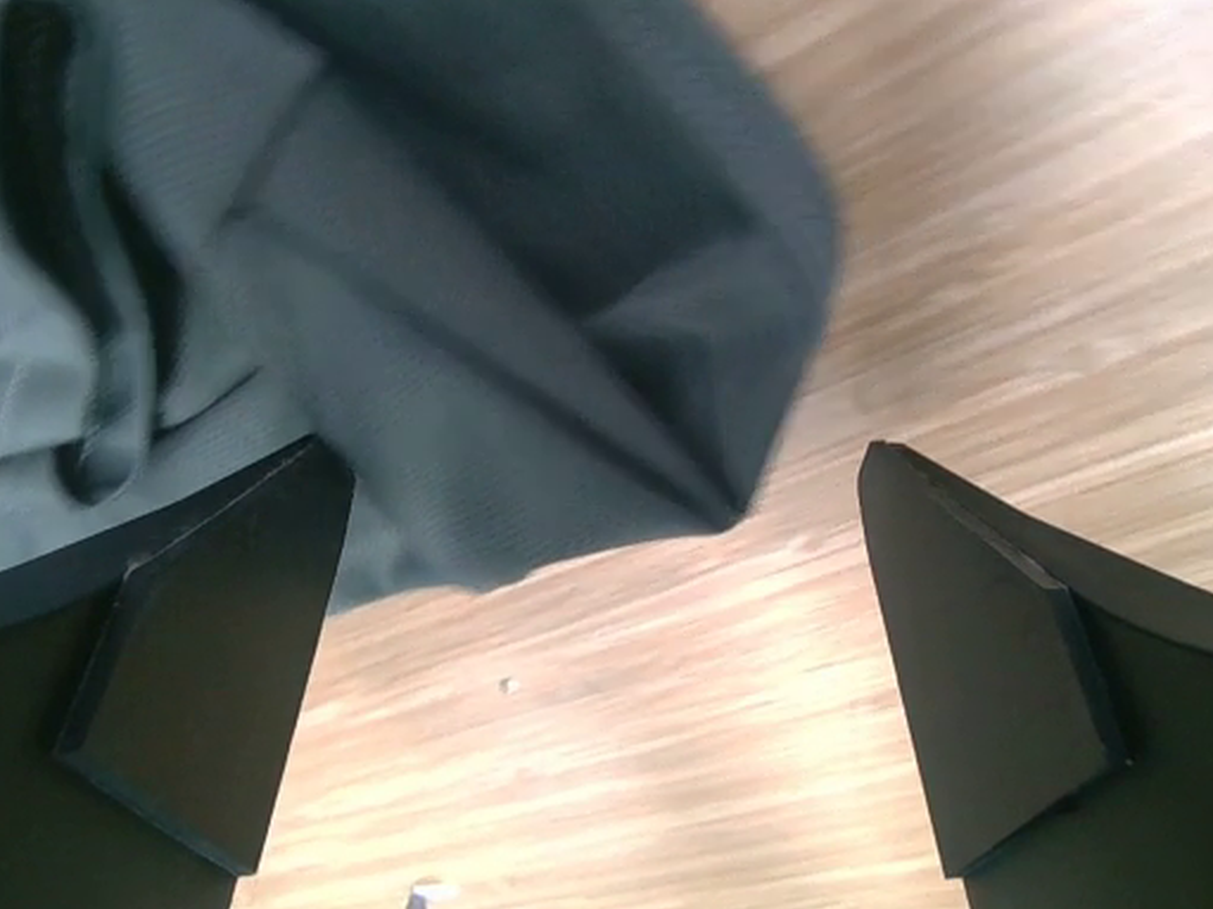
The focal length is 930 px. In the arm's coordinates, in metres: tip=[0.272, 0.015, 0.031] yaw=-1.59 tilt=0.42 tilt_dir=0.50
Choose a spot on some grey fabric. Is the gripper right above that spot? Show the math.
Grey fabric: at (561, 350)
Spot straight below the gripper: (598, 459)
Gap right in the picture ≈ -0.004 m
Gap up in the picture ≈ 0.023 m
Picture right, in the arm's axes = (cos(yaw), sin(yaw)) = (cos(-1.59), sin(-1.59)) = (-0.019, -1.000)
Picture up, in the arm's axes = (-sin(yaw), cos(yaw)) = (1.000, -0.019)
Move = gap right × picture right + gap up × picture up = -0.004 × (-0.019, -1.000) + 0.023 × (1.000, -0.019) = (0.023, 0.004) m
Goal = tip + move = (0.272, 0.015) + (0.023, 0.004) = (0.295, 0.019) m
Distance to move = √(0.023² + 0.004²) = 0.023 m
Lined up (within 0.02 m)? 0.023 ≥ 0.02, so no
